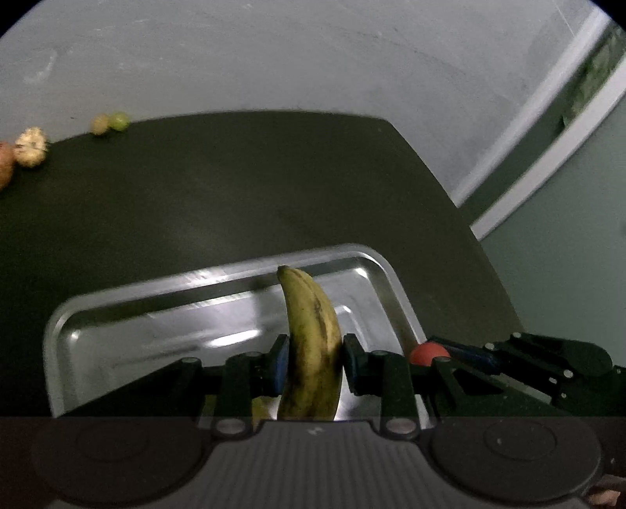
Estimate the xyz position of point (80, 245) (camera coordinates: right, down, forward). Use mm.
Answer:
(-217, -21, 201)

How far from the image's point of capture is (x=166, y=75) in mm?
259

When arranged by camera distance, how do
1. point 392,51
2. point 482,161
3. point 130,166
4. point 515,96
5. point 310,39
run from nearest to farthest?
point 130,166 < point 310,39 < point 392,51 < point 515,96 < point 482,161

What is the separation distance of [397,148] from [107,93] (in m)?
0.429

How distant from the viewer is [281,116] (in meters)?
0.377

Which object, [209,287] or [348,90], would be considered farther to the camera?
[348,90]

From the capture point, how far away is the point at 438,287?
0.997ft

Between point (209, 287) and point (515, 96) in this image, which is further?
point (515, 96)

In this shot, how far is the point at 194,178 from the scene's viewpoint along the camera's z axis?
276mm

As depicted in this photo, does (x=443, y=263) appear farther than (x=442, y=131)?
No

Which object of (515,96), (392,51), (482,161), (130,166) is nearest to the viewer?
(130,166)

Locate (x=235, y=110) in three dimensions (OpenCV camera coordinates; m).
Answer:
(-0.113, -0.222, 0.355)

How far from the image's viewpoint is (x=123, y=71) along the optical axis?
0.221 meters

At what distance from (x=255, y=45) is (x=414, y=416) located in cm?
39.5

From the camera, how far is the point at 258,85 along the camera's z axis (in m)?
0.335

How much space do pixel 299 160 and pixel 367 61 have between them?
215 mm

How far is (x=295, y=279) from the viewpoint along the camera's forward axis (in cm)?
16.5

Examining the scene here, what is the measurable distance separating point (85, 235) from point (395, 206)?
1.149ft

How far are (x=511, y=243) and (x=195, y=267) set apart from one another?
0.806 meters

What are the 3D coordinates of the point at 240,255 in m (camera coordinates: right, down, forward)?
(-0.067, -0.011, 0.250)

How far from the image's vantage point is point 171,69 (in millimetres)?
256

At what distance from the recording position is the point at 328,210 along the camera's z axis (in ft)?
1.014

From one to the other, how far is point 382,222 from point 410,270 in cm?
6.5
